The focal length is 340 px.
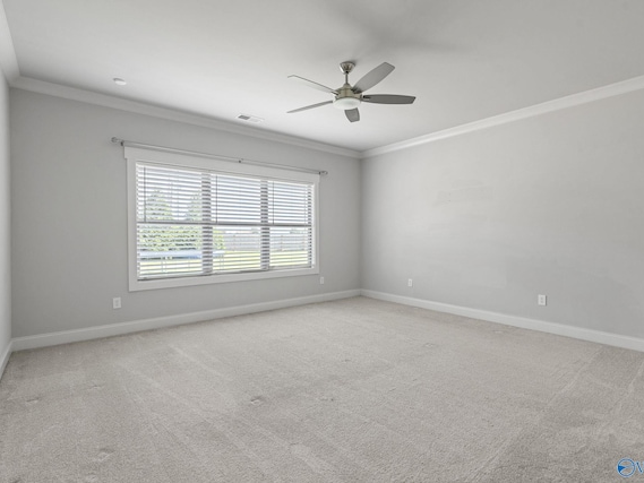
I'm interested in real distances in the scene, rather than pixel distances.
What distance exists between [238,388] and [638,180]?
164 inches

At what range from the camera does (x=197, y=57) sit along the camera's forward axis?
2885 mm

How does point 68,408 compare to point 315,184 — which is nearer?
point 68,408

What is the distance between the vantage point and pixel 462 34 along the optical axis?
2.51 m

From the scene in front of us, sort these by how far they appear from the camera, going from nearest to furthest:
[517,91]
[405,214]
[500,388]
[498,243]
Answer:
1. [500,388]
2. [517,91]
3. [498,243]
4. [405,214]

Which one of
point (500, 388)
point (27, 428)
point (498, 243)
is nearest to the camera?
point (27, 428)

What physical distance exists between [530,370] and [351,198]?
4.00 metres

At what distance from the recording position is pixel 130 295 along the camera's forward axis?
13.0 ft

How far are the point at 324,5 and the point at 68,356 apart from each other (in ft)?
12.0

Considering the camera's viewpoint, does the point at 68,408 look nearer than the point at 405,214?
Yes

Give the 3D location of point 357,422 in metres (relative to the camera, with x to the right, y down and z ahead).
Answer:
(0.22, 1.10, 2.07)

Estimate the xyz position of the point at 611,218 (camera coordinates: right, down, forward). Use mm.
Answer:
(2978, -233, 3481)

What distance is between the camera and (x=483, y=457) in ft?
5.68

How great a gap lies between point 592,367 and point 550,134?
252 centimetres

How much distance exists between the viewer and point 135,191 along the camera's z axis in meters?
3.96

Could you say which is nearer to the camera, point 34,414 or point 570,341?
point 34,414

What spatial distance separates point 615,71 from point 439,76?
159cm

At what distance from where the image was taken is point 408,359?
10.3ft

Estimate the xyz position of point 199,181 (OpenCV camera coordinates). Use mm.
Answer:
(-1601, -788, 4478)

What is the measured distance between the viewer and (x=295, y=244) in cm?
554

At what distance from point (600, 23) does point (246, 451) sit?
3.57m

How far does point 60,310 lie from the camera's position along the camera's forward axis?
139 inches

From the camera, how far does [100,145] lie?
375 centimetres
